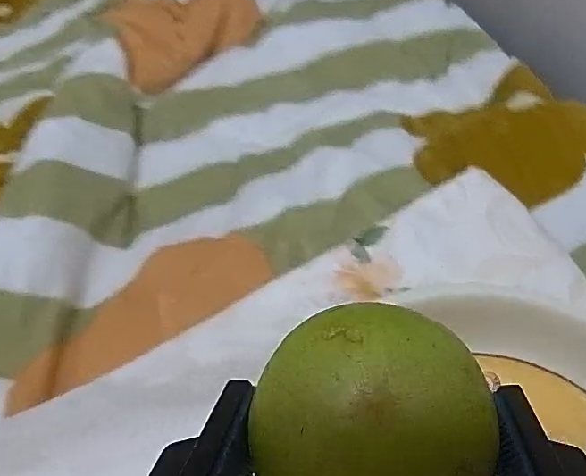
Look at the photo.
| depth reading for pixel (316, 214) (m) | 0.458 |
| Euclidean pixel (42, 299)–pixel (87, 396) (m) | 0.213 |
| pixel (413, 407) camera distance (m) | 0.086 |
